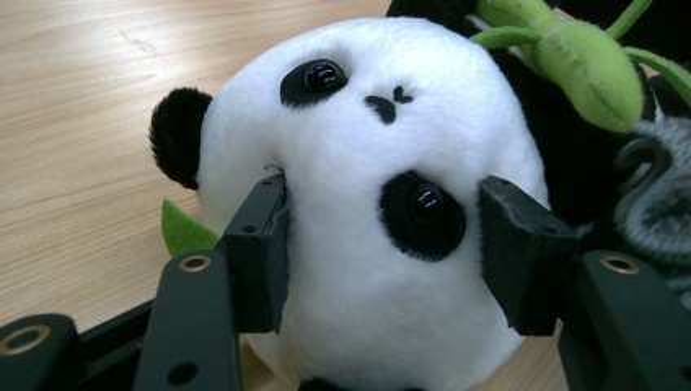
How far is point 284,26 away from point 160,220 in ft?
0.641

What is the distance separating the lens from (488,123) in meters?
0.091

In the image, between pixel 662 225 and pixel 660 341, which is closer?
pixel 660 341

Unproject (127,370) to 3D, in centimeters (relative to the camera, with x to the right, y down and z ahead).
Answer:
(-3.9, 3.1, 6.2)

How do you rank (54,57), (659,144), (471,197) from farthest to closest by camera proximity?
(54,57) → (659,144) → (471,197)

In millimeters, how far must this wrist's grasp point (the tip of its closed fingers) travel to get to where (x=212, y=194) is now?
57

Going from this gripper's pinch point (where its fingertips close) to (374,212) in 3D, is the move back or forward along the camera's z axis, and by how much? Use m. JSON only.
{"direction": "back", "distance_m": 0.022}

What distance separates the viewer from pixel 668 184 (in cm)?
11.4

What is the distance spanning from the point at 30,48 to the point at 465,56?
253 mm

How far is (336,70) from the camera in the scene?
103 mm

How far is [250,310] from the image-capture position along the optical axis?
2.94 inches

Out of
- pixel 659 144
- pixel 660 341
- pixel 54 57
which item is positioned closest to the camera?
pixel 660 341

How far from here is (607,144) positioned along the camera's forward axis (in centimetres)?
11.8

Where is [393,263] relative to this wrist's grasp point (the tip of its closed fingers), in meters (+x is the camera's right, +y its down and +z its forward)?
(0.002, 0.015, -0.022)

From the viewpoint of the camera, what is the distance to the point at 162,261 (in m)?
0.155

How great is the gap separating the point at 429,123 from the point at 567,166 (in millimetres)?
62

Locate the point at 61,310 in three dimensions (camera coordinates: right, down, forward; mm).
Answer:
(-110, 44, 135)

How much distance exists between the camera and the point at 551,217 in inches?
2.89

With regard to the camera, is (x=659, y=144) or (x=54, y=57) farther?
(x=54, y=57)

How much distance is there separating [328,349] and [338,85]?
0.076m

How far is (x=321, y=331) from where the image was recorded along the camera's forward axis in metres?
0.089

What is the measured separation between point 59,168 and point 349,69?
15.5cm

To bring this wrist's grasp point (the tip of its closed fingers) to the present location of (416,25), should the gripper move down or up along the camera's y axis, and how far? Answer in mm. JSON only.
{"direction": "up", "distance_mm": 53}

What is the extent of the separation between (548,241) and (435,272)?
0.092ft

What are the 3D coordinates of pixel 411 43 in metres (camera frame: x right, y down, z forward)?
(0.021, -0.048, 0.110)

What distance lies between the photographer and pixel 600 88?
103 millimetres

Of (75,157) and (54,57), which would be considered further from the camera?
(54,57)
